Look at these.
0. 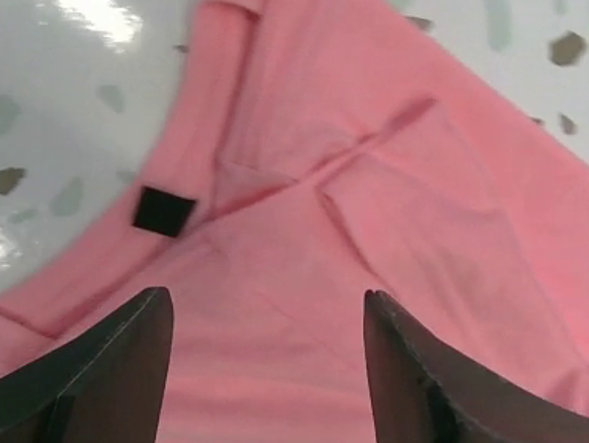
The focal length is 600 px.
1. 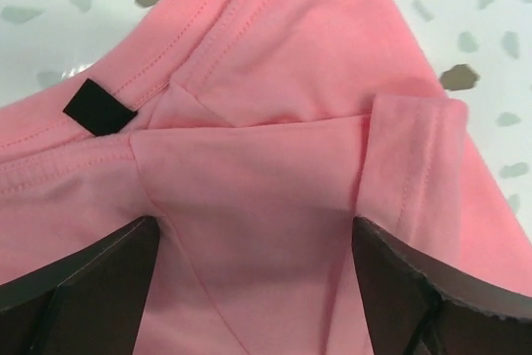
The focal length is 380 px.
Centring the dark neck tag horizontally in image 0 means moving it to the right.
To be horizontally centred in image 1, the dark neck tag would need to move right.
